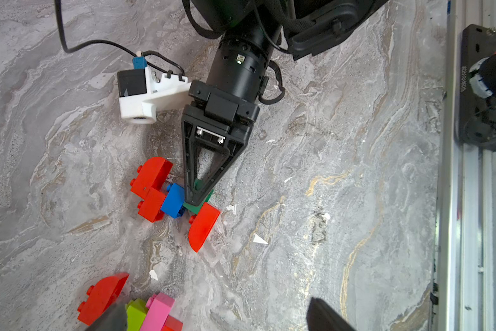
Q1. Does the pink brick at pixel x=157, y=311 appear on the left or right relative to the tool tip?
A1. Confirmed: left.

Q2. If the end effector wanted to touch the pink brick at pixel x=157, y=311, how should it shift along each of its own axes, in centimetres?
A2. In the end effector's frame, the offset from the fingertips to the pink brick at pixel x=157, y=311 is 6.0 centimetres left, 10.9 centimetres down and 7.5 centimetres forward.

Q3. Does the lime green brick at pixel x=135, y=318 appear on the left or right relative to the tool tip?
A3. Confirmed: left.

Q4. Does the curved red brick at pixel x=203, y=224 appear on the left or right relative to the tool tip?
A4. Confirmed: left.

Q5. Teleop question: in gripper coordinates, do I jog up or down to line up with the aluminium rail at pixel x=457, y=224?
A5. To aim directly at the aluminium rail at pixel x=457, y=224, the end effector must shift, in its own frame, down.

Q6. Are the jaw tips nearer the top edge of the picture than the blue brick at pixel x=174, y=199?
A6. No.

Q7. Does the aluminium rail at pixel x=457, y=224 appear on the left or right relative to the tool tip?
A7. Confirmed: right.

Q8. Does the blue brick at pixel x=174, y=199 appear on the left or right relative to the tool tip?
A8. Confirmed: left.

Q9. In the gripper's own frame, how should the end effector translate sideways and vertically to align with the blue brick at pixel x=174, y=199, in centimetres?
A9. The sideways and vertical offset from the gripper's axis to the blue brick at pixel x=174, y=199 is 4.6 centimetres left and 2.4 centimetres down.

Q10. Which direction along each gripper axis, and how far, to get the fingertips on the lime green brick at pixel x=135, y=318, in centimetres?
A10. Measured from the fingertips in gripper coordinates, the lime green brick at pixel x=135, y=318 lies 8.1 centimetres left, 11.3 centimetres down and 7.1 centimetres forward.

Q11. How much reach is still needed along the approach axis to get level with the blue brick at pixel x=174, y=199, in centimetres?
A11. 13.7 centimetres in the pointing direction.

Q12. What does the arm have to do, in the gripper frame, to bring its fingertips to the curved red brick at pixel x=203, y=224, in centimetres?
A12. The gripper should go 1.5 centimetres left, 4.6 centimetres down and 12.5 centimetres forward.

